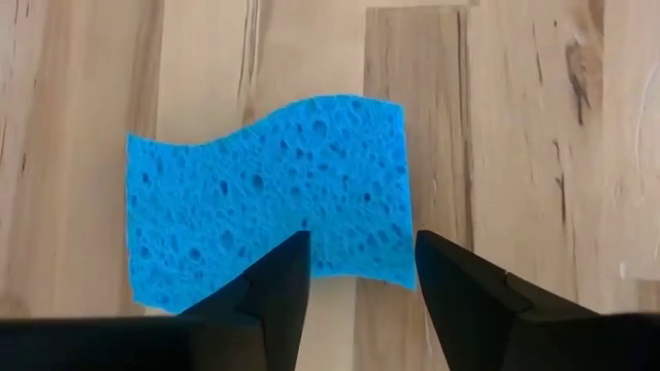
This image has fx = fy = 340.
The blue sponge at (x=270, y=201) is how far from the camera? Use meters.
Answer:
~0.113 meters
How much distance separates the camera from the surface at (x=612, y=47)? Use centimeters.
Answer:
~12.0 centimeters
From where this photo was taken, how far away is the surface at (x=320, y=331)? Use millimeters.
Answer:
~128 millimeters
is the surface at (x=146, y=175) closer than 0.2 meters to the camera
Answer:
Yes
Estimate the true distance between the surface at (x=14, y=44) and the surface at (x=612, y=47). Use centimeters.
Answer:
~24.9 centimeters
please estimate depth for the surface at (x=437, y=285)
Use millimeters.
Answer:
~87 millimeters
